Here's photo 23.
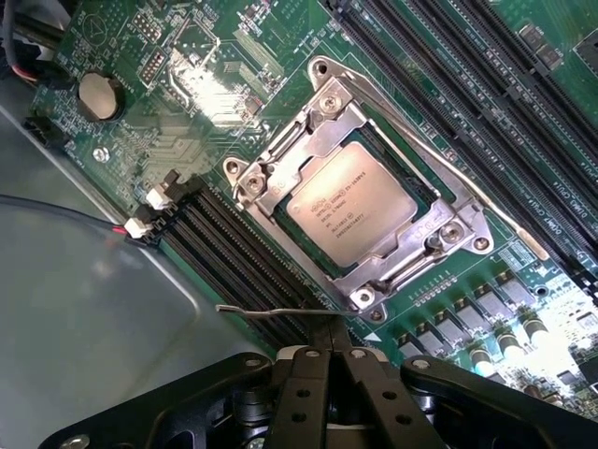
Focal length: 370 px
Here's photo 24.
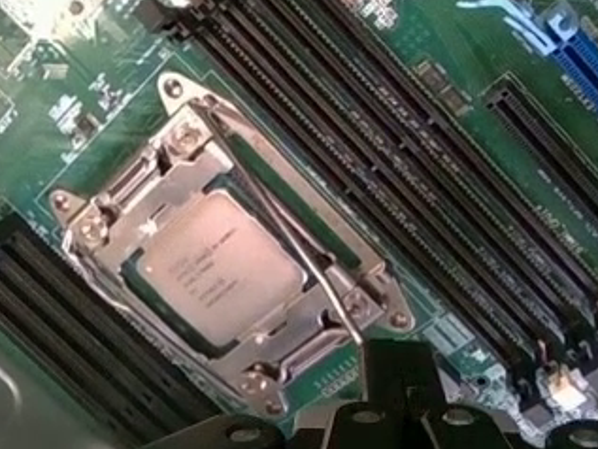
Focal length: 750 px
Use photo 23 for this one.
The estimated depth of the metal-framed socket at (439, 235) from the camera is 0.148 metres.
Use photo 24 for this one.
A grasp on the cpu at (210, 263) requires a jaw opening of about 0.040 metres.
